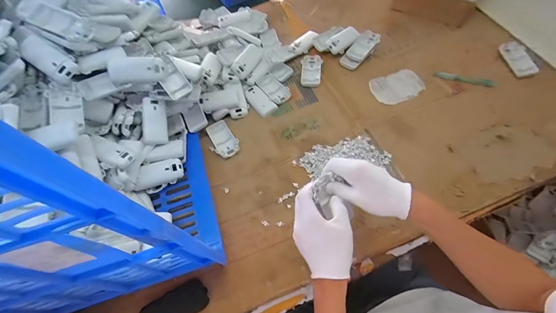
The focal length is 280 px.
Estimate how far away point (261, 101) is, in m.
0.656
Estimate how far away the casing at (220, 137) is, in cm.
61.8
